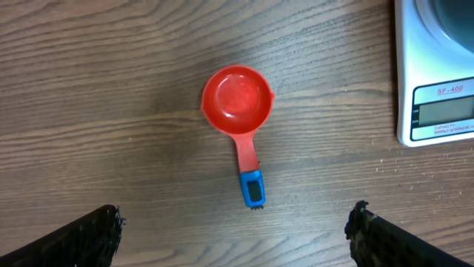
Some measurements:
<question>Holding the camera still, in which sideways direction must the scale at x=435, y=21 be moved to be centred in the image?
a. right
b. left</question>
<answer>b. left</answer>
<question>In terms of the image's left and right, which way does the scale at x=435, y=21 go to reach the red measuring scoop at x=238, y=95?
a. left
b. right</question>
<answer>a. left</answer>
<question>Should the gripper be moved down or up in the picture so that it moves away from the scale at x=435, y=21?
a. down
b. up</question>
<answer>a. down</answer>
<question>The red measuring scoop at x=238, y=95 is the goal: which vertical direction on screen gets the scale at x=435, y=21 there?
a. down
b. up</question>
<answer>a. down</answer>
